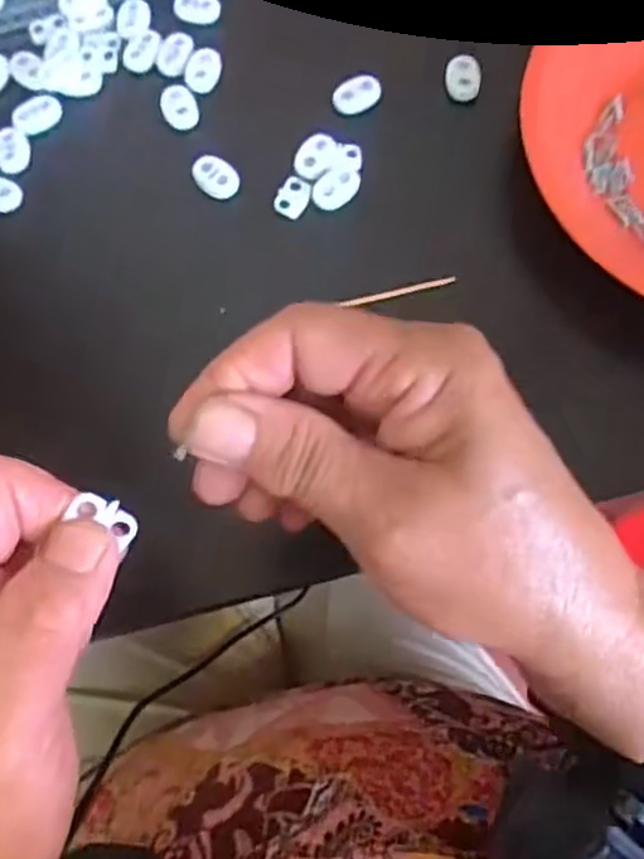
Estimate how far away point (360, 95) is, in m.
0.35
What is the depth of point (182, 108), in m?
0.35
